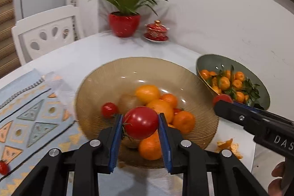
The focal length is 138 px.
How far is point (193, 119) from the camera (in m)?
0.237
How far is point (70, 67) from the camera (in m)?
0.409
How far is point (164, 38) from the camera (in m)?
0.602
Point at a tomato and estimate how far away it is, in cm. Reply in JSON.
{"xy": [140, 123], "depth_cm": 10.6}
